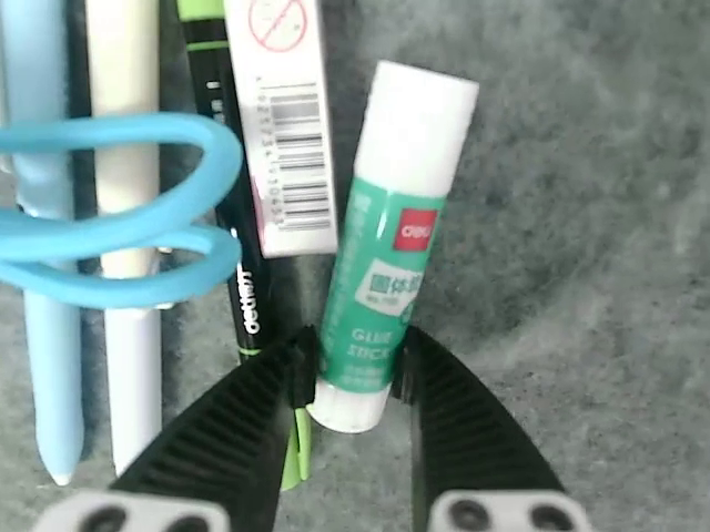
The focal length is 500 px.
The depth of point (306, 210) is 0.10 m.
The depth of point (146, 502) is 0.07 m.
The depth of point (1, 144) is 0.10 m.
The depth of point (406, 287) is 0.10 m.
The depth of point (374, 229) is 0.10 m.
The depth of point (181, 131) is 0.09 m.
